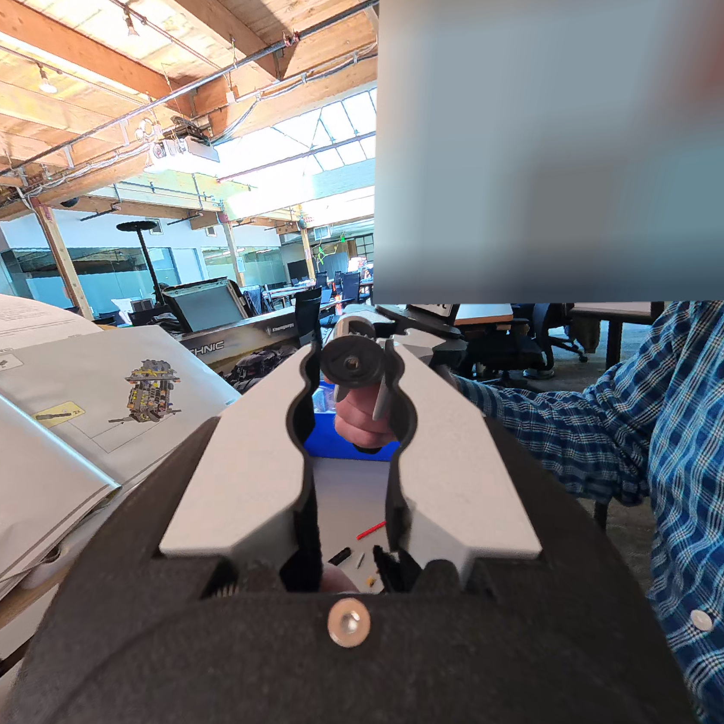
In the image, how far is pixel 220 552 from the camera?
5.9cm

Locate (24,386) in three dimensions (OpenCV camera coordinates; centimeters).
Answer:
(-32.6, 2.6, 32.3)

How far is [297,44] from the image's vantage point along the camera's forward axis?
3.92m

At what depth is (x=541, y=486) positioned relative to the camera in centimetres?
7.4

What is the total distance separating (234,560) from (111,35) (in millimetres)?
5043

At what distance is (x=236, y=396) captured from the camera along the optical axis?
517 millimetres

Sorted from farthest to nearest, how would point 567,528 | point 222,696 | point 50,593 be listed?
point 50,593, point 567,528, point 222,696

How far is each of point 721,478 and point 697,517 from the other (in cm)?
3.8

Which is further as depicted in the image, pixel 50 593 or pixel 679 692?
pixel 50 593

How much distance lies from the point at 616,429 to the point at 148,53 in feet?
17.07

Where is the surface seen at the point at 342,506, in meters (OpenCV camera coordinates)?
(-0.031, 0.223, 0.514)

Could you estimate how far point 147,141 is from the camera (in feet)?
15.36

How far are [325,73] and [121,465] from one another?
4.55 metres

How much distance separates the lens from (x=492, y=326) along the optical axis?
2.19 m

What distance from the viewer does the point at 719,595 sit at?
0.730 feet

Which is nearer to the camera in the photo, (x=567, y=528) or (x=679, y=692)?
(x=679, y=692)

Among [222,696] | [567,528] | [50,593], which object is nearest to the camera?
[222,696]

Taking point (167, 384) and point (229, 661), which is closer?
point (229, 661)

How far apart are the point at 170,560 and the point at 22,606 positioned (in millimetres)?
291

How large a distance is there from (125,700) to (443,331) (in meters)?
0.24

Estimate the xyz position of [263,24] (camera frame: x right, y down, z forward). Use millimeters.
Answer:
(-975, -3259, 3559)

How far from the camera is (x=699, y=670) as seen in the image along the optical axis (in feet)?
0.75

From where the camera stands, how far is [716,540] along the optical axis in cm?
23.0
